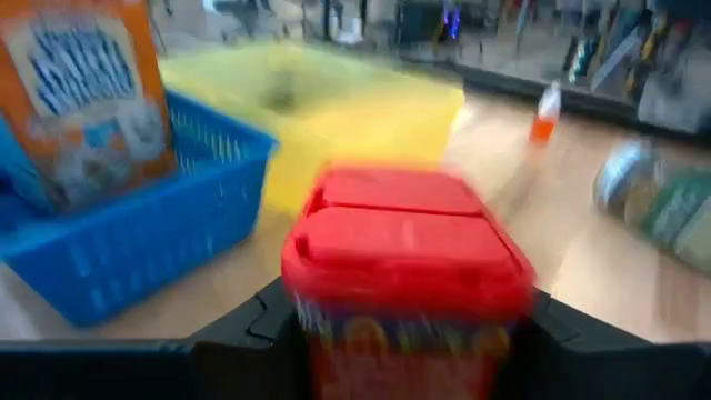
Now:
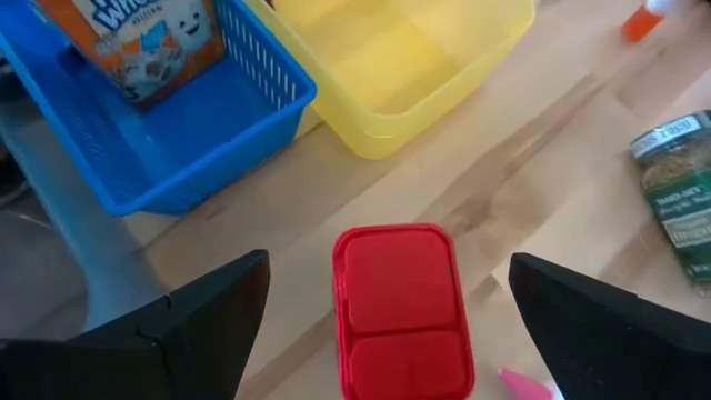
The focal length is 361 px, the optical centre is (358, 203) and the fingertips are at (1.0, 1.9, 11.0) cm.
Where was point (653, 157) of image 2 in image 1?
[622, 191]
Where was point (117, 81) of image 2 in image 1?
[45, 175]
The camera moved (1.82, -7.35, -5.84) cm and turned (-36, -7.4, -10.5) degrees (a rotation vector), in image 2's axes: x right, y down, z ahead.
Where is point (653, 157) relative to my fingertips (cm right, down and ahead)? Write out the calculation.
Match in image 1: (622, 191)
Lens distortion: small
Corrected for the turn = (622, 191) rotated by (36, 7.4, 10.5) degrees = (797, -15)
Shift in y = -15 - 157 = -172 px
Pixels from centre = -15 - 203 = -218 px
Depth = (focal length * move down - pixels from centre * move ahead) / shift = (361 * (-7.35) - (-218) * (-5.84)) / (-172) = (-2653.35 - 1273.12) / (-172) = -3926.47 / (-172) = 22.8 cm
Right of the camera: about 18.9 cm
Down from the camera: about -3.0 cm
From the fingertips = (right, down, depth) - fingertips = (18.9, -3.0, 22.8) - (1.0, 1.9, 11.0) = (17.9, -4.9, 11.8) cm
Between the fingers? no
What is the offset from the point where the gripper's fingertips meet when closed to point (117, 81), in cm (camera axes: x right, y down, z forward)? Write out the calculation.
Match in image 1: (45, 175)
Lens distortion: small
Corrected for the turn = (45, 175) rotated by (36, 7.4, 10.5) degrees = (64, -159)
Shift in y = -159 - 81 = -240 px
Pixels from centre = -159 - 203 = -362 px
Depth = (focal length * move down - pixels from centre * move ahead) / shift = (361 * (-7.35) - (-362) * (-5.84)) / (-240) = (-2653.35 - 2114.08) / (-240) = -4767.43 / (-240) = 19.9 cm
Right of the camera: about -13.6 cm
Down from the camera: about -6.8 cm
From the fingertips = (right, down, depth) - fingertips = (-13.6, -6.8, 19.9) - (1.0, 1.9, 11.0) = (-14.6, -8.7, 8.9) cm
Between the fingers? no
